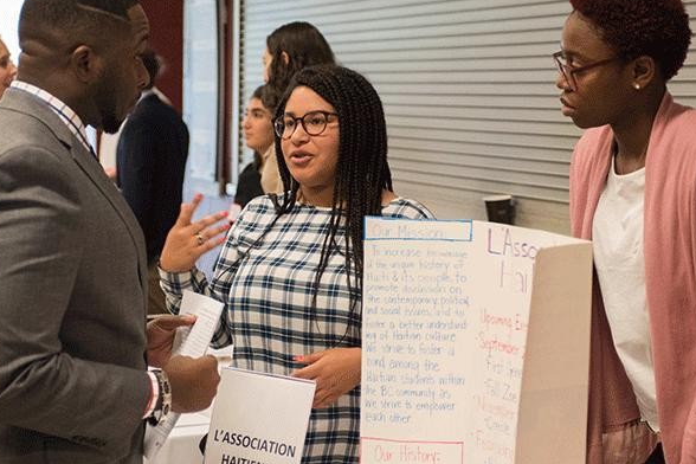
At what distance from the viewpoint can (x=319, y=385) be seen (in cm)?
228

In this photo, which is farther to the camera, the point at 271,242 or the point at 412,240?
the point at 271,242

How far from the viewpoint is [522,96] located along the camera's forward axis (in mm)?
3960

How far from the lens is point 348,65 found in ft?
17.2

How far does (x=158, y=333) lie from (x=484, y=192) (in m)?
2.29

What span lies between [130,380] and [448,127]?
9.54 feet

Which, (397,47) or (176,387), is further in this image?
(397,47)

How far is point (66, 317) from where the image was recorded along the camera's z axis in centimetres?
167

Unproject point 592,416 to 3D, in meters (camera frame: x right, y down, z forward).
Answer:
(0.51, 0.38, 2.23)

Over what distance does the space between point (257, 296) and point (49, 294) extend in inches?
36.7

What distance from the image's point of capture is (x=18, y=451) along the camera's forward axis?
169 cm

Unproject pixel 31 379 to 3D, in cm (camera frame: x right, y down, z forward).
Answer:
(-46, 22, 155)

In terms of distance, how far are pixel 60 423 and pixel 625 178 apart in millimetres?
1202

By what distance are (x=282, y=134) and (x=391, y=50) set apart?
90.3 inches

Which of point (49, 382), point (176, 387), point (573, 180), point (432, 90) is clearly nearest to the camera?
point (49, 382)

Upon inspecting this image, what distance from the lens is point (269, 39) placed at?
413 centimetres

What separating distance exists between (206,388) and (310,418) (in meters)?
0.49

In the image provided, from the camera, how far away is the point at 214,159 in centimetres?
689

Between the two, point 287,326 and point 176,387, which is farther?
point 287,326

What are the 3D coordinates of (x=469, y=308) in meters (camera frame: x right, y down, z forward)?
(0.22, 0.14, 1.95)

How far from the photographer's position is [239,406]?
88.4 inches

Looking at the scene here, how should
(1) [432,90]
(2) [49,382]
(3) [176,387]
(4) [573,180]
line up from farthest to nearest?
(1) [432,90]
(4) [573,180]
(3) [176,387]
(2) [49,382]

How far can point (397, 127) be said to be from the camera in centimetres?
480
